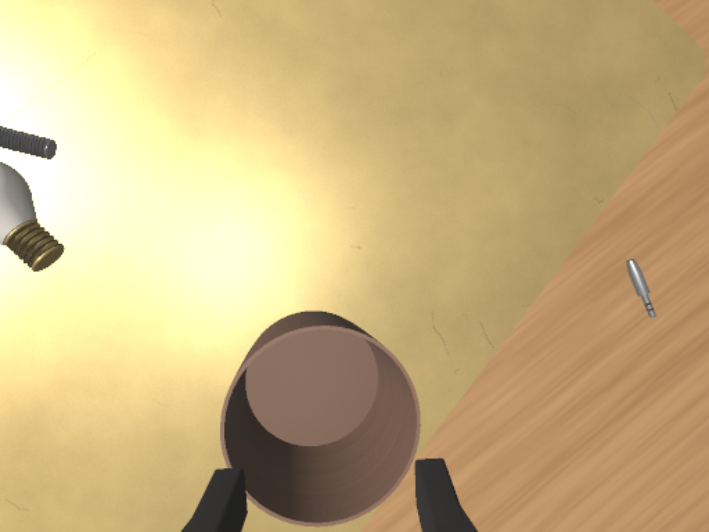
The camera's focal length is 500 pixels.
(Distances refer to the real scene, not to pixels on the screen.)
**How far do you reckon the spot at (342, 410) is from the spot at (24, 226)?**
17.1cm

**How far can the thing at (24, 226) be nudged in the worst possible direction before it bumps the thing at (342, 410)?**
9.6cm

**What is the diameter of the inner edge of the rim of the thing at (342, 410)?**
7.0cm

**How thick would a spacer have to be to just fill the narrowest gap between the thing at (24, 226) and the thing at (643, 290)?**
28.9cm

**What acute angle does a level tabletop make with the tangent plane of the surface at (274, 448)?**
88 deg

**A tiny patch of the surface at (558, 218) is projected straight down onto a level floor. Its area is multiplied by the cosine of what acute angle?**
0 deg

